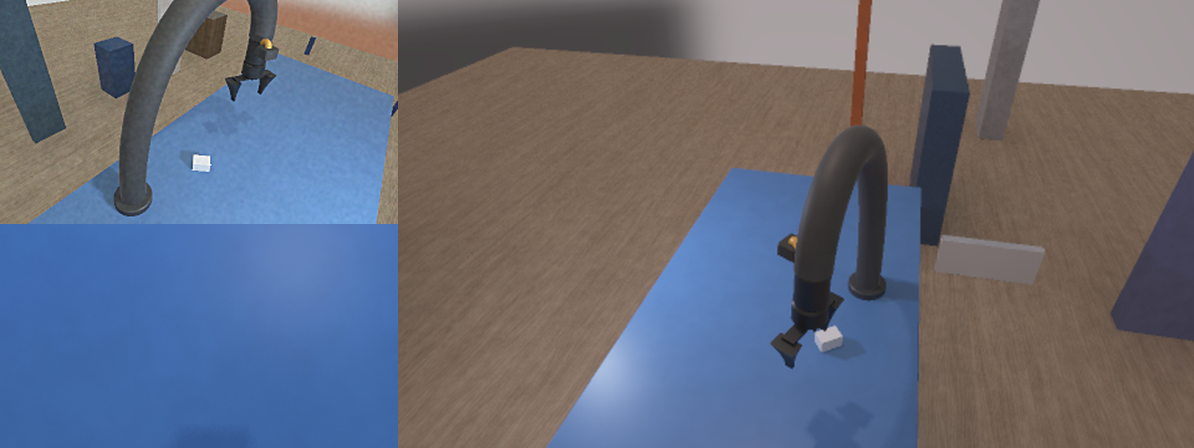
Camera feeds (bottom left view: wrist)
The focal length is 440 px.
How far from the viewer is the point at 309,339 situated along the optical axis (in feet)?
1.028

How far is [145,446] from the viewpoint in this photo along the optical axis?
33.4cm

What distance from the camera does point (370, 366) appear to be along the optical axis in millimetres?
307

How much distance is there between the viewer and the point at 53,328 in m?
0.343

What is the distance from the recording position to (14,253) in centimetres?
34.7

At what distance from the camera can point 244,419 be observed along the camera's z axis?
322 mm

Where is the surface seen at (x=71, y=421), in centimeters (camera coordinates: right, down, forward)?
(-9.2, 6.3, 34.2)

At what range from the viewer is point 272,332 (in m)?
0.317

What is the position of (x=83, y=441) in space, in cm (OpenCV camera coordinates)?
(-8.3, 7.7, 34.1)

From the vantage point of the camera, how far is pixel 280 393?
12.50 inches

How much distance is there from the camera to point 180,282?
32.7 centimetres
